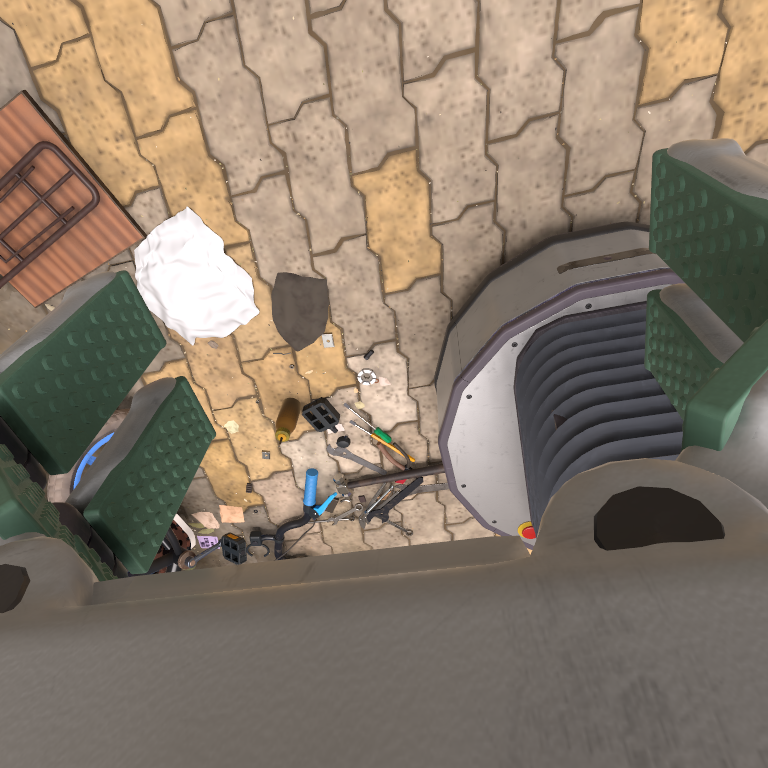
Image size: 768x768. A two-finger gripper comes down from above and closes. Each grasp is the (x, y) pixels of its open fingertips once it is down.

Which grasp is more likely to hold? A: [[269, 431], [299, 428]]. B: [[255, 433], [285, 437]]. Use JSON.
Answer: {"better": "A", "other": "finger_hits_object"}

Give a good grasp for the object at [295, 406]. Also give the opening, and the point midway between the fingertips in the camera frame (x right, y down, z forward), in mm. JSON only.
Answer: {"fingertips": [[272, 424], [296, 431]], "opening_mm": 51, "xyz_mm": [-205, 91, 1125]}

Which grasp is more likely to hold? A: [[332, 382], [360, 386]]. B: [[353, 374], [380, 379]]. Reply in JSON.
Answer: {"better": "B", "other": "misses"}

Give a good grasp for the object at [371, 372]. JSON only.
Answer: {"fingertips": [[353, 372], [381, 376]]}

